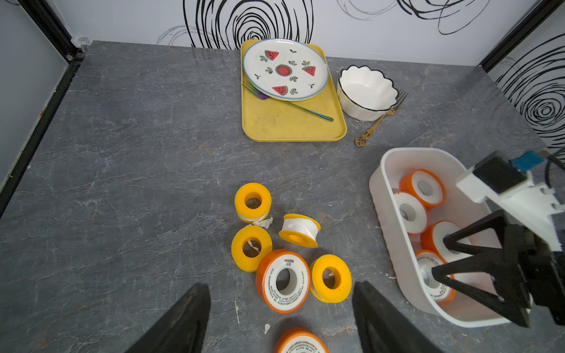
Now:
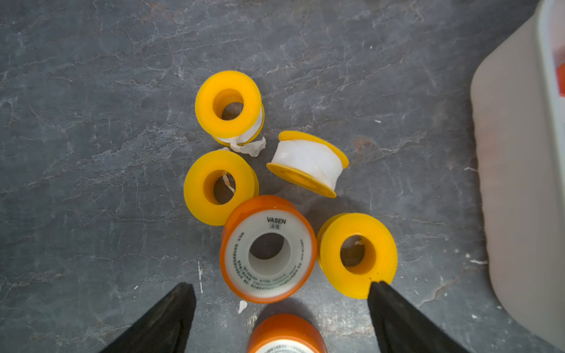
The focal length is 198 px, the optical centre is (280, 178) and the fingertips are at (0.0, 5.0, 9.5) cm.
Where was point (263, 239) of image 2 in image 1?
[281, 274]
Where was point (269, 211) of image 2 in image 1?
[285, 255]
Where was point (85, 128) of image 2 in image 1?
[152, 217]
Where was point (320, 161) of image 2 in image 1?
[309, 227]
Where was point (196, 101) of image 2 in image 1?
[235, 199]
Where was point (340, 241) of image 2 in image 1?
[322, 271]
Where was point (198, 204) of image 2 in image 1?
[240, 258]
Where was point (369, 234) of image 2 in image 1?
[336, 265]
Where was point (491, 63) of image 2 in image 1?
[374, 176]
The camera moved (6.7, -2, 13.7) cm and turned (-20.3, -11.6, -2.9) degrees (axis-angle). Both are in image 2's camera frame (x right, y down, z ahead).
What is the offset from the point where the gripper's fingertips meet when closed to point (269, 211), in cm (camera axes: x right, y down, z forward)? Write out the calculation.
Match in image 1: (285, 255)
Lens distortion: small
Without the rotation = (285, 255) rotated by (20.3, 11.6, 2.9) degrees = (322, 183)
Parallax in x = 322 − 269 = 53 px
Pixels from centre = 322 − 280 = 42 px
Depth = (focal length × move right − pixels from centre × move ahead) / parallax = (198 × 6.7 − 42 × 13.7) / 53 = (1326.6 − 575.4) / 53 = 751.2 / 53 = 14.2 cm
Right of the camera ≈ -0.8 cm
Down from the camera ≈ 2.2 cm
Offset = (right, down, depth) − fingertips = (-0.8, 2.2, 14.2) − (0.0, 5.0, 9.5) = (-0.8, -2.8, 4.7) cm
Between the fingers? no
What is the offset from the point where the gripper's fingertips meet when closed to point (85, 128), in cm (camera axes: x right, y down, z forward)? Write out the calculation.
Match in image 1: (152, 217)
Lens distortion: small
Without the rotation = (152, 217) rotated by (20.3, 11.6, 2.9) degrees = (203, 141)
Parallax in x = 203 − 85 = 118 px
Pixels from centre = 203 − 280 = -77 px
Depth = (focal length × move right − pixels from centre × move ahead) / parallax = (198 × 6.7 − (-77) × 13.7) / 118 = (1326.6 − (-1054.9)) / 118 = 2381.5 / 118 = 20.2 cm
Right of the camera ≈ -20.0 cm
Down from the camera ≈ -4.8 cm
Offset = (right, down, depth) − fingertips = (-20.0, -4.8, 20.2) − (0.0, 5.0, 9.5) = (-20.0, -9.8, 10.7) cm
Between the fingers? no
